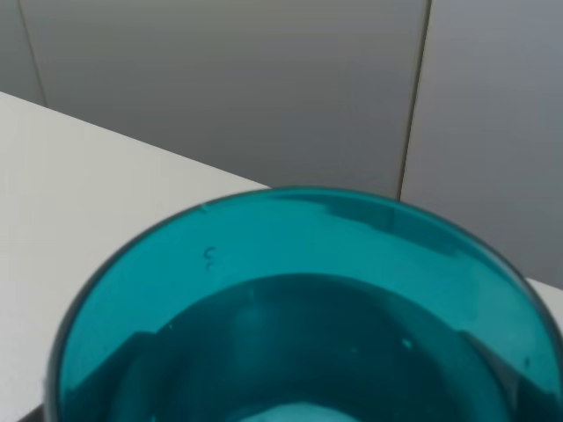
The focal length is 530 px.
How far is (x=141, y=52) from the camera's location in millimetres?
456

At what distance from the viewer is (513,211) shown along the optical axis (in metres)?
0.388

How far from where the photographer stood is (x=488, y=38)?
0.333 m

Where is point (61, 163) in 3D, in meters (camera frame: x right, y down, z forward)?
(-0.130, -0.028, 0.316)

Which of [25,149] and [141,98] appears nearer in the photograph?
[25,149]

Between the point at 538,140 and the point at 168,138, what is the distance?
313mm

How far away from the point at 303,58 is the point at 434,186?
0.452 ft

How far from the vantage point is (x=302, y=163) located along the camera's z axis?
0.456m

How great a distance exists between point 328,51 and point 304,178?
0.116m

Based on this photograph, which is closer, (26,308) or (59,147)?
(26,308)

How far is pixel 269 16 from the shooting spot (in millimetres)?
390

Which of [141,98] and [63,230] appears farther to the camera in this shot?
[141,98]

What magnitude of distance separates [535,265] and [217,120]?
0.919 feet

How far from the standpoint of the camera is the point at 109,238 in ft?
0.863

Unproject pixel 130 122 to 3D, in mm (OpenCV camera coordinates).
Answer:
(-145, -85, 510)

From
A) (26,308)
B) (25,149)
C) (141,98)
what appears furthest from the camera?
(141,98)

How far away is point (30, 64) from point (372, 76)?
0.335 meters

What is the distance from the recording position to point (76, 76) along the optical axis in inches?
19.76

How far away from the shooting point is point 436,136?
0.385 metres

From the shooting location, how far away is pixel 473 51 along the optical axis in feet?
1.119

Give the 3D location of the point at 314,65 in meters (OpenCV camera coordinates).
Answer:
(0.023, -0.109, 0.398)

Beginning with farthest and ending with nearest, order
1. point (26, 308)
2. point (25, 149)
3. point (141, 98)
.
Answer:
point (141, 98) → point (25, 149) → point (26, 308)

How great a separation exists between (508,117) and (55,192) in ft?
0.926
